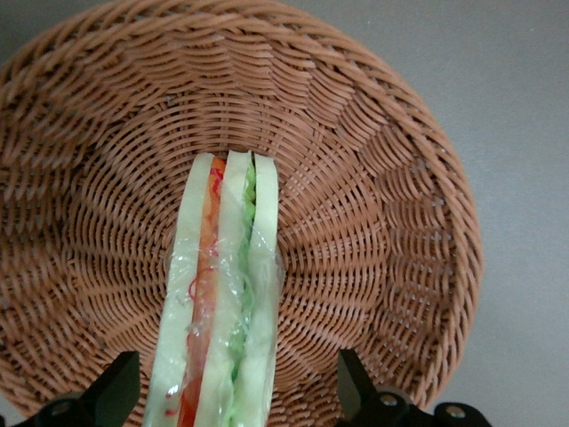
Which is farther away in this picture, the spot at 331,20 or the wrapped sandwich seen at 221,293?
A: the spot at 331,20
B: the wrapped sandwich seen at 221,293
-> A
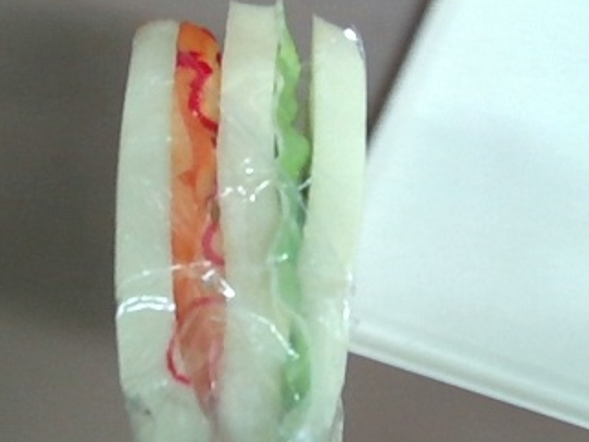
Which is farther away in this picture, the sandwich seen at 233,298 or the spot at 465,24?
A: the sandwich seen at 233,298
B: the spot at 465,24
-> B
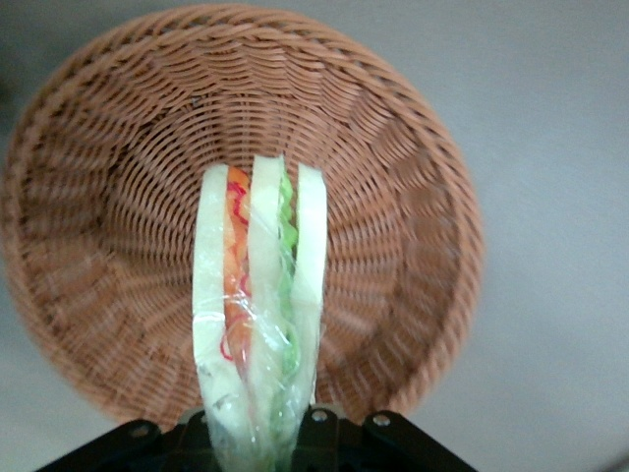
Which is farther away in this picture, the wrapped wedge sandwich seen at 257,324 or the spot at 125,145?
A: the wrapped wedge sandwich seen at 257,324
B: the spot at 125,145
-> B
